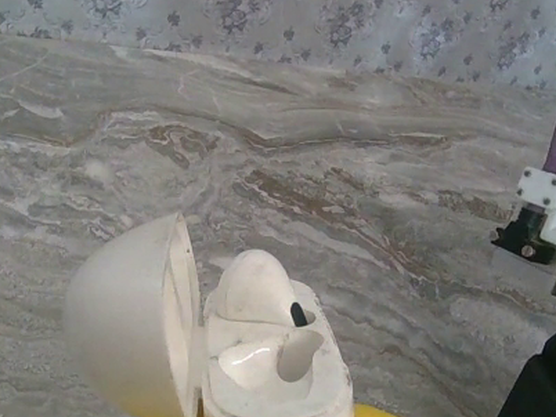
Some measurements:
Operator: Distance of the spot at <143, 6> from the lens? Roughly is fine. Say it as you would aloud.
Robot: Forty-six centimetres
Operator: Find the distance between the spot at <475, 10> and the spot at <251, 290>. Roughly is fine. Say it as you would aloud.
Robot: Fifty-nine centimetres
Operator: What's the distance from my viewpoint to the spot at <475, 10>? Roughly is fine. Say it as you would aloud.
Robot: Fifty-eight centimetres
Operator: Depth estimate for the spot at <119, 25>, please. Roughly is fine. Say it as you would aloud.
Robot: Forty-seven centimetres
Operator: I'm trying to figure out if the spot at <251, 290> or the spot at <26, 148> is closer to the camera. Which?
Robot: The spot at <251, 290>
